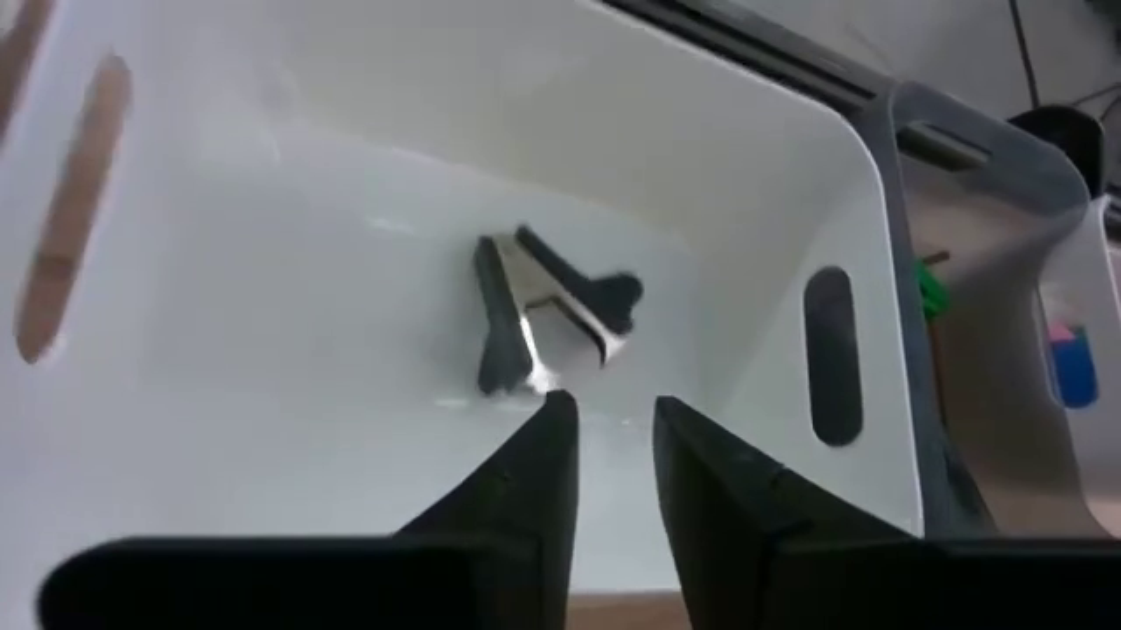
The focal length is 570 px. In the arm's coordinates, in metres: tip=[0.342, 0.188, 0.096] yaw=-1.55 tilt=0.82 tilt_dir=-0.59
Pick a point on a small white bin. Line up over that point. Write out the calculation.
Small white bin: pixel (247, 401)
Spot straight below the gripper: (433, 451)
Error right in the picture ≈ -0.060 m
Error up in the picture ≈ 0.013 m
Picture right, in the arm's axes = (cos(yaw), sin(yaw)) = (cos(-1.55), sin(-1.55)) = (0.021, -1.000)
Picture up, in the arm's axes = (-sin(yaw), cos(yaw)) = (1.000, 0.021)
Move = error right × picture right + error up × picture up = -0.060 × (0.021, -1.000) + 0.013 × (1.000, 0.021) = (0.012, 0.060) m
Goal = tip + move = (0.342, 0.188) + (0.012, 0.060) = (0.354, 0.248) m
Length of the move = √(0.012² + 0.060²) = 0.061 m
Lined up to begin with (within 0.02 m)? 0.061 ≥ 0.02, so no
